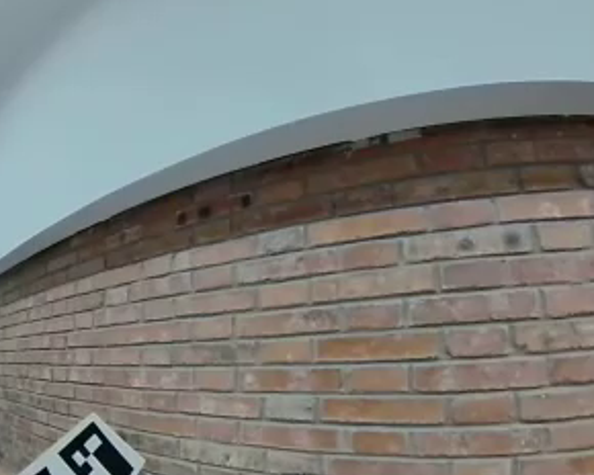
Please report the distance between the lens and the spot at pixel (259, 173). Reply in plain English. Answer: The camera is separated from the spot at pixel (259, 173) by 75.6 cm.
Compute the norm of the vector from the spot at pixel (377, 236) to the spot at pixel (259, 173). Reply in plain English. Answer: The estimated distance from the spot at pixel (259, 173) to the spot at pixel (377, 236) is 32.7 cm.
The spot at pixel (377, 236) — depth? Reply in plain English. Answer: Along the camera's viewing axis, the spot at pixel (377, 236) is 60.0 cm out.
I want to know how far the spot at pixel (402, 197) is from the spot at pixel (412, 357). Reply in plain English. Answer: Between the spot at pixel (402, 197) and the spot at pixel (412, 357), the distance is 30.6 cm.
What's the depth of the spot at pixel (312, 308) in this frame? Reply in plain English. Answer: The distance from the camera to the spot at pixel (312, 308) is 60.3 cm.
